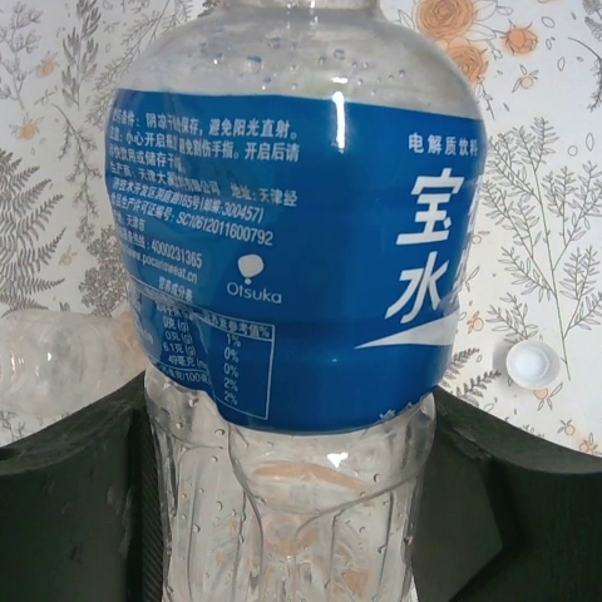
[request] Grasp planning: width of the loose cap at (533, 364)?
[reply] Just about 3.3 centimeters.
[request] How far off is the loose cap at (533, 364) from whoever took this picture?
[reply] The depth is 31.1 centimeters.
